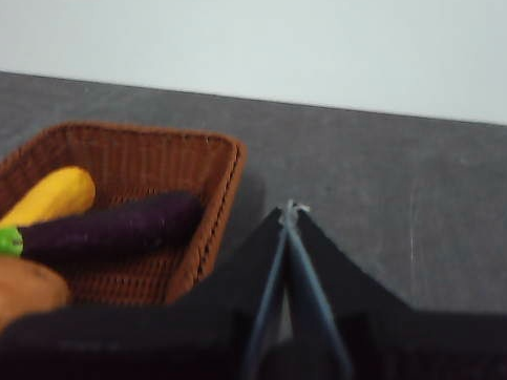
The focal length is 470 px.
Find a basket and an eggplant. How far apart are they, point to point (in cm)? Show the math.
Basket: at (133, 162), depth ≈ 47.8 cm
Eggplant: at (162, 219), depth ≈ 37.1 cm
Gap across the image ≈ 6.9 cm
Depth gap = 47.8 - 37.1 = 10.7 cm
Total distance = sqrt(gap across the image^2 + depth gap^2) = sqrt(6.9^2 + 10.7^2) = 12.7 cm
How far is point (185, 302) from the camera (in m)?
0.079
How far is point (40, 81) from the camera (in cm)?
76.7
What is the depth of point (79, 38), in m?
0.768
